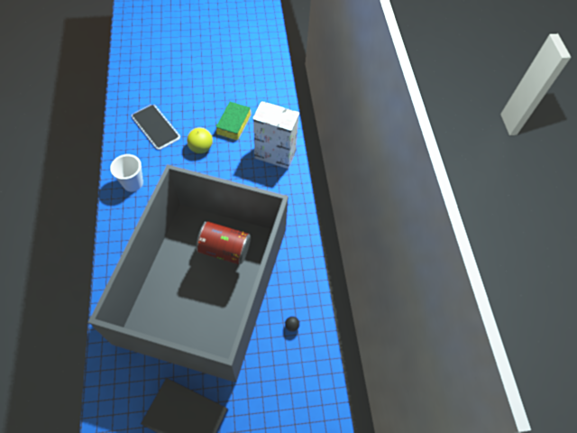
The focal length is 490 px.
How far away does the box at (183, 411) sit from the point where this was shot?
3.4 feet
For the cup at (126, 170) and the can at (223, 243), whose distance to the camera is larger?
The cup
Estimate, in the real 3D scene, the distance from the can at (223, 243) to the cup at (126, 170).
1.3 feet
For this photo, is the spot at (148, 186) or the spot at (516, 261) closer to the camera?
The spot at (148, 186)
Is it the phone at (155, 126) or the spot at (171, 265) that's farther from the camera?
The phone at (155, 126)
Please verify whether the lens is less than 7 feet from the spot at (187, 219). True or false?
True
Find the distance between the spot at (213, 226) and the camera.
3.7 feet
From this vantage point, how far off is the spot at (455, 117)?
8.2 feet
